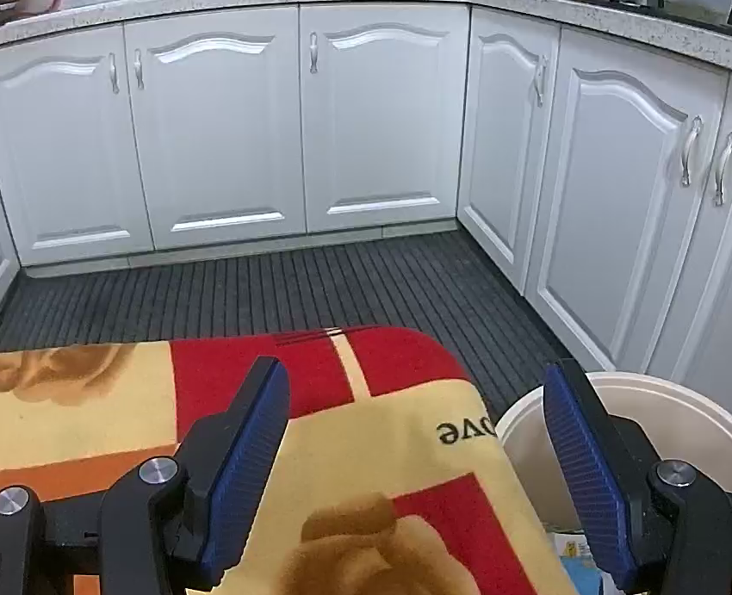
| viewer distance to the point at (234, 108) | 50.9 inches |
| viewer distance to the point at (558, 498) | 21.5 inches |
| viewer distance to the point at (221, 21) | 45.5 inches |
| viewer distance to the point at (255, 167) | 55.2 inches |
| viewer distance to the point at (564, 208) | 40.4 inches |
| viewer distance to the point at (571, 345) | 41.8 inches |
